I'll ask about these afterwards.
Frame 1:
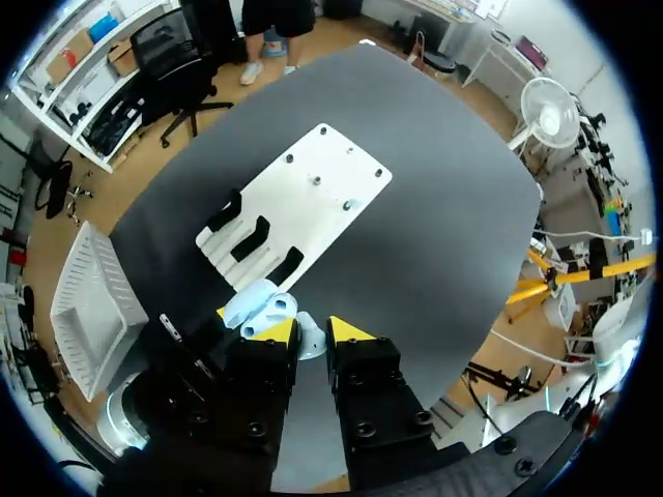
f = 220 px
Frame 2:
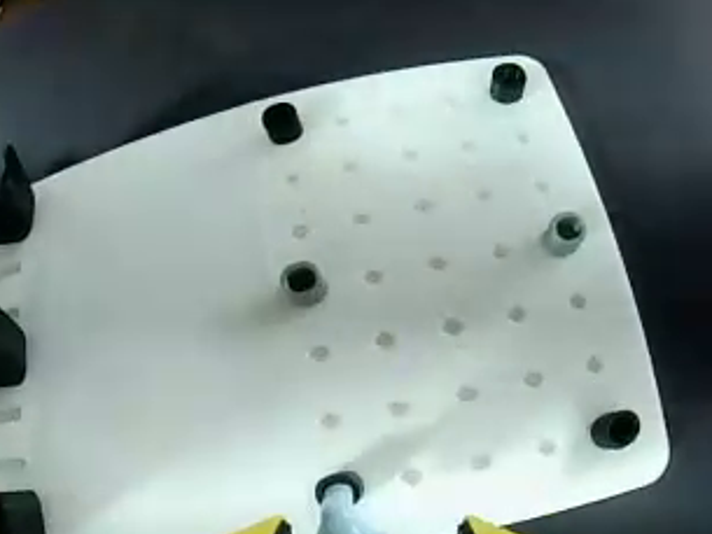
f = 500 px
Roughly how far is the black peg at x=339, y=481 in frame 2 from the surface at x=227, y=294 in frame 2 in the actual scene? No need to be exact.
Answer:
3 in.
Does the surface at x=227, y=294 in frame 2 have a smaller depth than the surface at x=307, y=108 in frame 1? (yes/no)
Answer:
Yes.
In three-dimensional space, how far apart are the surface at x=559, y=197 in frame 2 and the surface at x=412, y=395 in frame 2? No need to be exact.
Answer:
3 in.
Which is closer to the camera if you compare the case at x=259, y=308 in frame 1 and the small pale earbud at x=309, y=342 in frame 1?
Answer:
The small pale earbud.
